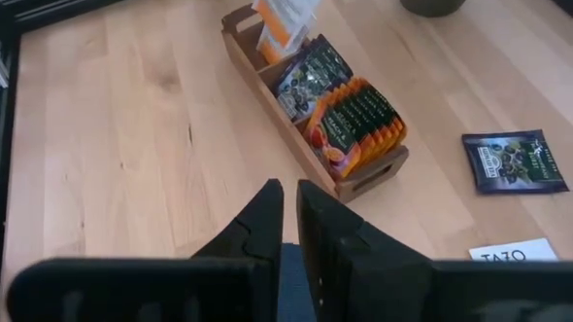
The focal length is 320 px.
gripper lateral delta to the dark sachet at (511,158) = Right by 23.7 cm.
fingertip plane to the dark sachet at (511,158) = 19.1 cm.
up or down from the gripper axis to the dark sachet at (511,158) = Down.
